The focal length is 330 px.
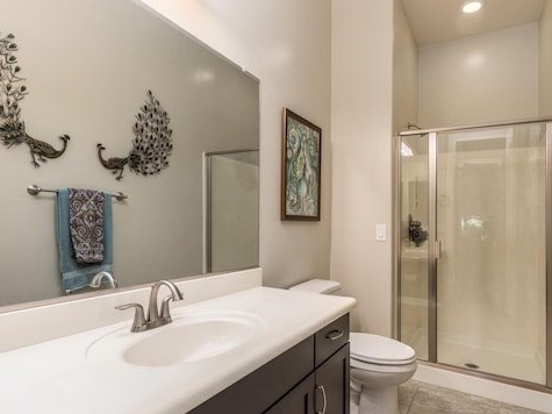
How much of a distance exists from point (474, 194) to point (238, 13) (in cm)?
204

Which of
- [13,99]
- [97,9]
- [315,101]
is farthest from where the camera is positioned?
[315,101]

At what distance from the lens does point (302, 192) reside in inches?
81.5

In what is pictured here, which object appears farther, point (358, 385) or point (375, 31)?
point (375, 31)

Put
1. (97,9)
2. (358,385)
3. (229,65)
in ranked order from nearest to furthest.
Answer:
(97,9)
(229,65)
(358,385)

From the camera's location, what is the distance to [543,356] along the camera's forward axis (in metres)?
2.02

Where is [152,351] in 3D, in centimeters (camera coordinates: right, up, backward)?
(-36, -43, -99)

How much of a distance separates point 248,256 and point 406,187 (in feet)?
4.72

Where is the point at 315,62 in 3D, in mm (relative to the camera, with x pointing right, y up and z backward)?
(286, 1008, -2317)

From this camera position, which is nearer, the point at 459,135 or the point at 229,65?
the point at 229,65

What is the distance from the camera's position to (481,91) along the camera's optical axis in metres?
2.98

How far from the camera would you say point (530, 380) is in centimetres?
198

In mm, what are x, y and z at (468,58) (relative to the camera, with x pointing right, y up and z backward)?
(1845, 1409, -3044)

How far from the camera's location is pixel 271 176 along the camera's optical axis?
182 centimetres

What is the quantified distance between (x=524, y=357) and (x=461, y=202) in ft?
3.86

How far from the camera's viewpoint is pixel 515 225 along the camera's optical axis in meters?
2.26

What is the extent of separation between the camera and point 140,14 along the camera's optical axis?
120 cm

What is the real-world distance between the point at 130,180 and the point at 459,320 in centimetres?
255

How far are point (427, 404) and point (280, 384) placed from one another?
154 cm

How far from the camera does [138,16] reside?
119 cm

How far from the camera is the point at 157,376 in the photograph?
0.70 m

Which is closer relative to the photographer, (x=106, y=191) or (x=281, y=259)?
(x=106, y=191)

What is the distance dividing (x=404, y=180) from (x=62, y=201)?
2.17m
